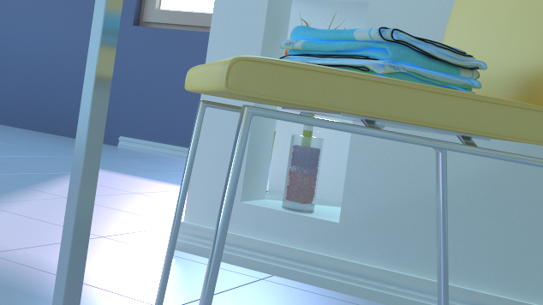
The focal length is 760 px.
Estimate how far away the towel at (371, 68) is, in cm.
98.5
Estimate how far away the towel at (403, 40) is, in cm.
98.7
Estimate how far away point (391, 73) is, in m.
0.98
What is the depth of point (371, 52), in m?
0.97
